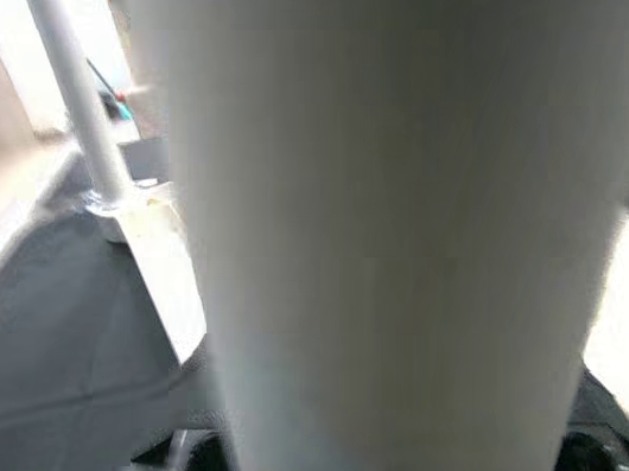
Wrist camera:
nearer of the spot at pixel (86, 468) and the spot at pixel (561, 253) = The spot at pixel (561, 253).
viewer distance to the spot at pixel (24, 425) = 33.4 cm.
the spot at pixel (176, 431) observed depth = 6.9 cm.
